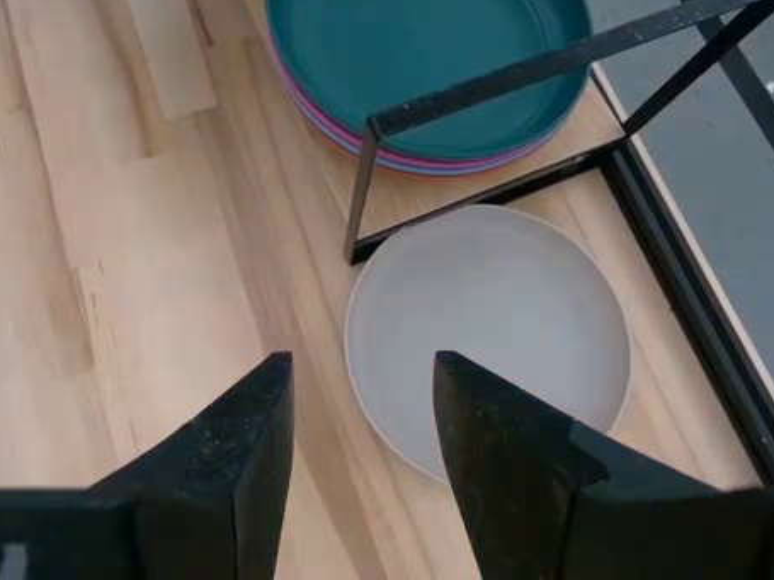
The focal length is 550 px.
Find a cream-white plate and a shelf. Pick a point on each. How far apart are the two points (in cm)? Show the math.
Cream-white plate: pixel (487, 335), depth ≈ 37.3 cm
Shelf: pixel (577, 45), depth ≈ 22.7 cm
Gap in the image plane ≈ 13.6 cm
Depth gap = 37.3 - 22.7 = 14.6 cm
Straight-line distance = √(gap in the image plane² + depth gap²) = √(13.6² + 14.6²) = 20.0 cm
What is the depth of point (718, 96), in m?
1.284
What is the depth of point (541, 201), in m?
0.396
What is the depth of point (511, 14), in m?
0.353
